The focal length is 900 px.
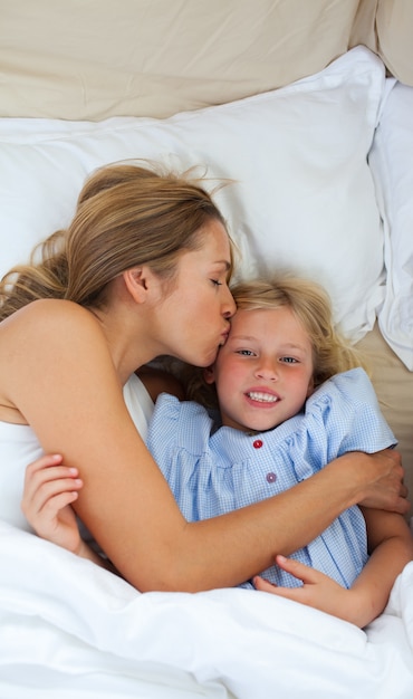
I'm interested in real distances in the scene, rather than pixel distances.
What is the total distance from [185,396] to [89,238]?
0.43 m

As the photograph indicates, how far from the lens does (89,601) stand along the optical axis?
1069mm

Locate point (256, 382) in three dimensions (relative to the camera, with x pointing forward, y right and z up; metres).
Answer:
(1.49, 0.08, -0.05)

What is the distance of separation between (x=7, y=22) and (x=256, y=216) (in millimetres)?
574

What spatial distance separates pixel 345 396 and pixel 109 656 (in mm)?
617

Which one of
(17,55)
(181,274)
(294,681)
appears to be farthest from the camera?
(17,55)

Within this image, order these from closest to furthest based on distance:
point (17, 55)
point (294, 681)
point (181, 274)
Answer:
1. point (294, 681)
2. point (181, 274)
3. point (17, 55)

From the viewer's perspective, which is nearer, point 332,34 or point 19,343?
point 19,343

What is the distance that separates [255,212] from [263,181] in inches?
2.5

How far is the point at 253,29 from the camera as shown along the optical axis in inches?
71.4

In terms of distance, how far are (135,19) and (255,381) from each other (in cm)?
74

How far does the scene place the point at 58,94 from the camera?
5.62 feet

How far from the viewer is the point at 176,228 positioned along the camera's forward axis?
4.66 feet

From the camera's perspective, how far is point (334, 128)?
70.7 inches

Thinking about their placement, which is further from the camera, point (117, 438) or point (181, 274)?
point (181, 274)

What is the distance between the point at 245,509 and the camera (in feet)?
4.16

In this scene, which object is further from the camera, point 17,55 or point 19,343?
point 17,55

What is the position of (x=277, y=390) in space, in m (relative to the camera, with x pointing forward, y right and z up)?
(1.49, 0.12, -0.07)

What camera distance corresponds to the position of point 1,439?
1269mm

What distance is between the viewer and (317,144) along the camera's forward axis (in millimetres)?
1770

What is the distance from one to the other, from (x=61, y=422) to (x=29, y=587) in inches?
8.4

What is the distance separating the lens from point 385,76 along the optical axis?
195 cm

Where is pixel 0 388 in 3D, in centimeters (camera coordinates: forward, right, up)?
(125, -29, -5)
